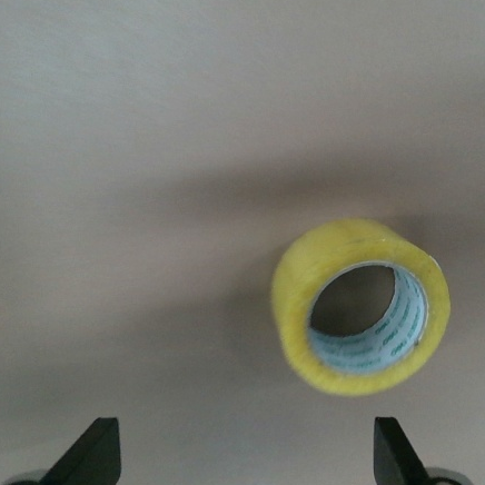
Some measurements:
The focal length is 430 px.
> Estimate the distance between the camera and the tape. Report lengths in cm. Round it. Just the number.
29
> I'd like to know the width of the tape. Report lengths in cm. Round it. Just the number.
11
